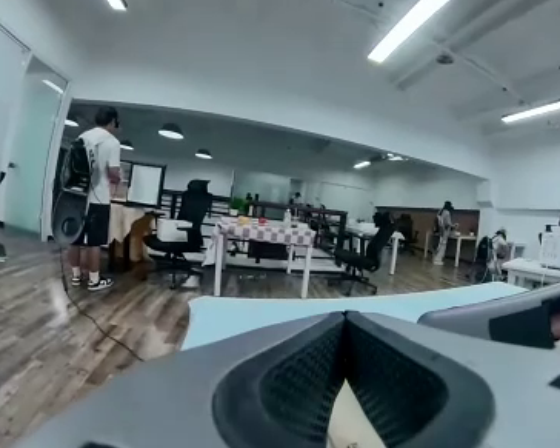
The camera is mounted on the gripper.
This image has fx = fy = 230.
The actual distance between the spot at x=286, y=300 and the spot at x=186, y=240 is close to 204.6cm.
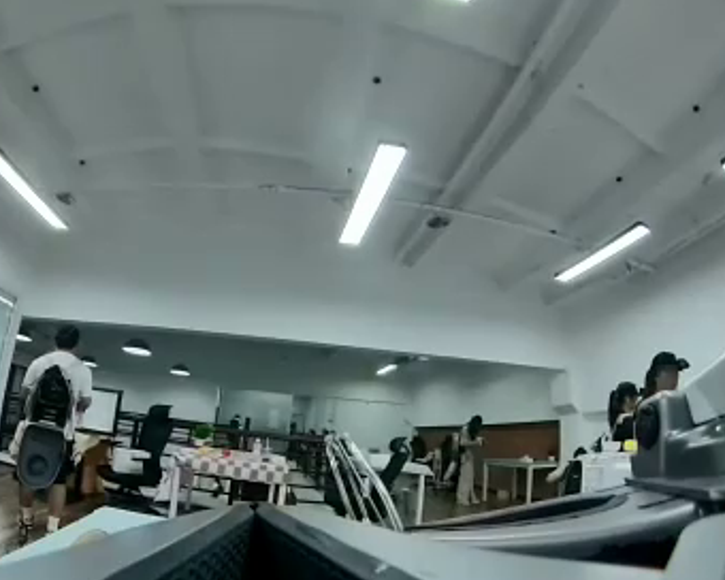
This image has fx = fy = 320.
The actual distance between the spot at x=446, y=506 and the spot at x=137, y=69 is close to 634.9cm.
